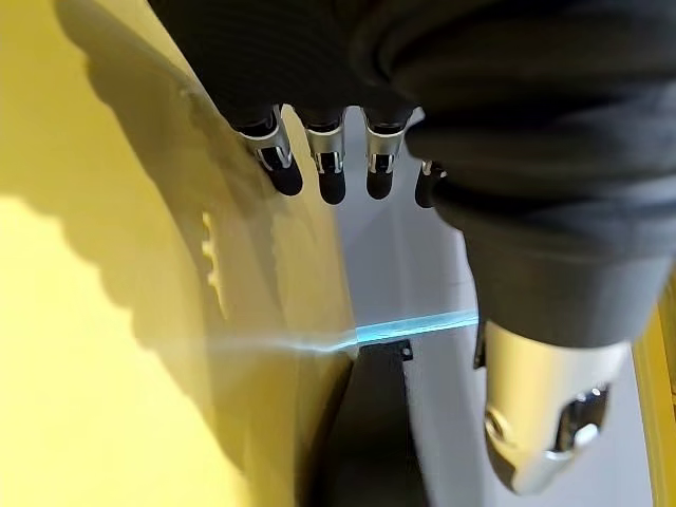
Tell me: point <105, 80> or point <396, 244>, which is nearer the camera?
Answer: point <105, 80>
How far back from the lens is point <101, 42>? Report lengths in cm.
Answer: 7.2
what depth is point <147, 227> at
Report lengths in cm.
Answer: 7.7
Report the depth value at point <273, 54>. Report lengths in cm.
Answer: 7.3
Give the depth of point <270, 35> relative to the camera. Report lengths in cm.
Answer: 6.8
